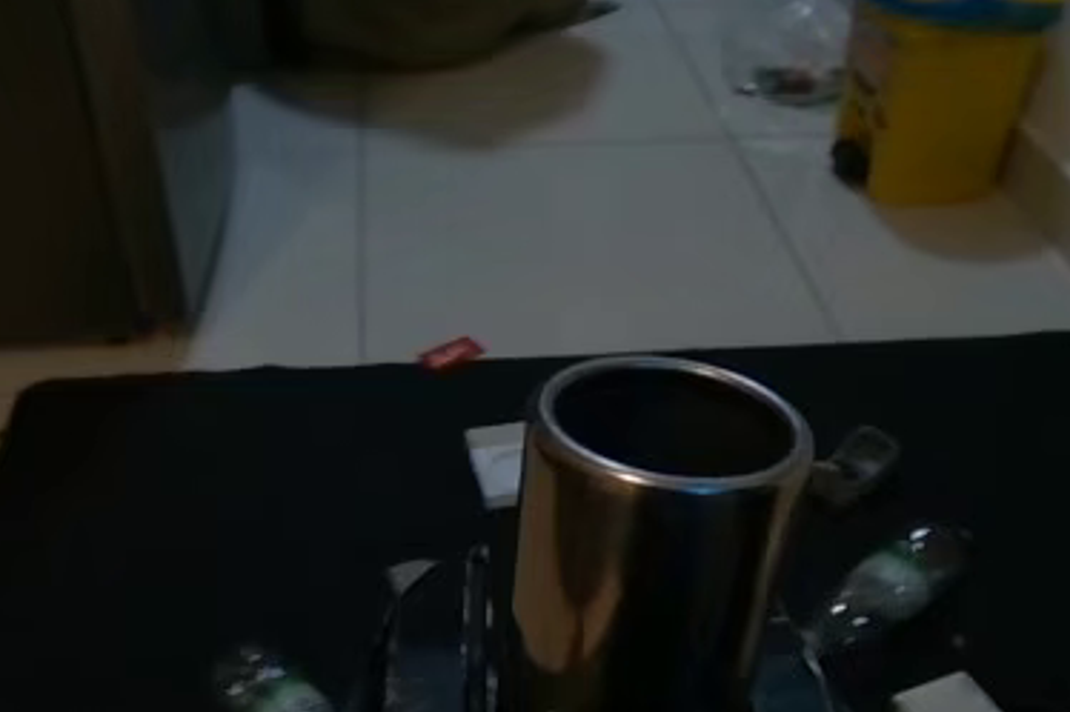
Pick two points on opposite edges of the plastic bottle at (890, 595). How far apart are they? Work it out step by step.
Real size ~ 5.2 cm
Edge pixels: (865, 558), (906, 619)
Size in pixels = sqrt((906 - 865)**2 + (619 - 558)**2) = 73 px
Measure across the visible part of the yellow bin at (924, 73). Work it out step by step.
Real size ~ 18.8 cm
Edge pixels: (849, 65), (1028, 85)
Size in pixels = sqrt((1028 - 849)**2 + (85 - 65)**2) = 180 px
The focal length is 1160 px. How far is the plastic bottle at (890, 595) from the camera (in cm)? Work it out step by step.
Depth = focal length * real size / size in pixels = 1160 * 5.2 / 73 = 82.6 cm
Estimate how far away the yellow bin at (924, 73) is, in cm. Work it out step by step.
Depth = focal length * real size / size in pixels = 1160 * 18.8 / 180 = 121.2 cm
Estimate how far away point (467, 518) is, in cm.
90.8
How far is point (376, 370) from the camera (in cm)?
105.4
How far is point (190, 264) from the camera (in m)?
1.091
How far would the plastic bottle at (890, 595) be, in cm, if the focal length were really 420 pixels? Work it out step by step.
Depth = focal length * real size / size in pixels = 420 * 5.2 / 73 = 29.9 cm
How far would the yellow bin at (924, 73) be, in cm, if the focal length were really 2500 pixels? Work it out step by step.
Depth = focal length * real size / size in pixels = 2500 * 18.8 / 180 = 261.1 cm
